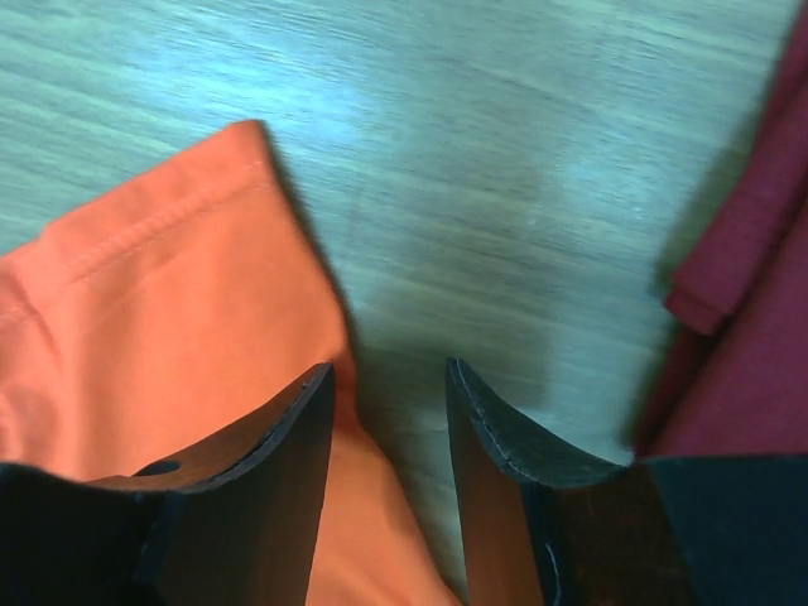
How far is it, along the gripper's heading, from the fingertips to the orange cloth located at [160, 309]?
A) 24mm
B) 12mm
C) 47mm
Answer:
A
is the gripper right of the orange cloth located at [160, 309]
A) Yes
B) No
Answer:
A
